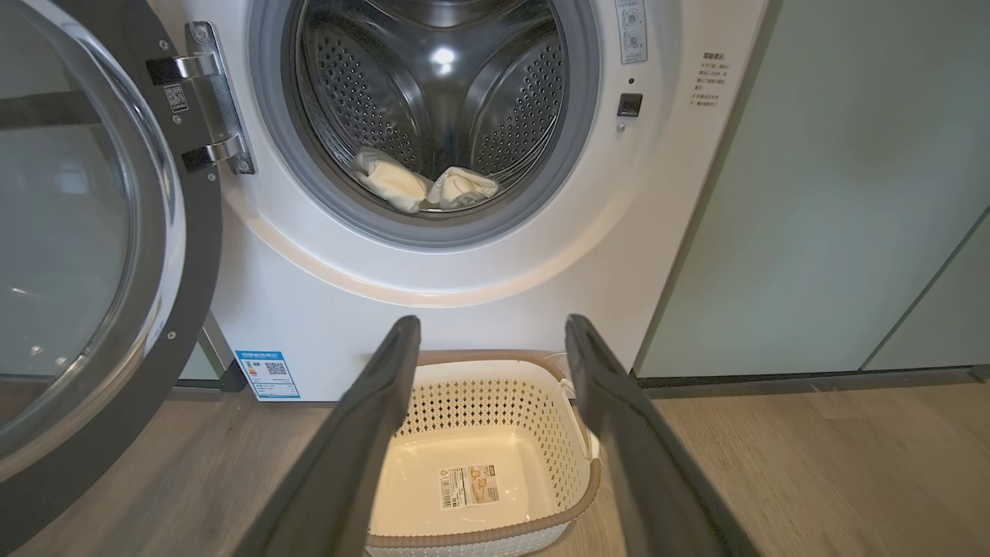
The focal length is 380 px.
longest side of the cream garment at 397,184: 11.0 cm.
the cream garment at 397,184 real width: 5.2 cm.
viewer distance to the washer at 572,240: 47.3 cm.
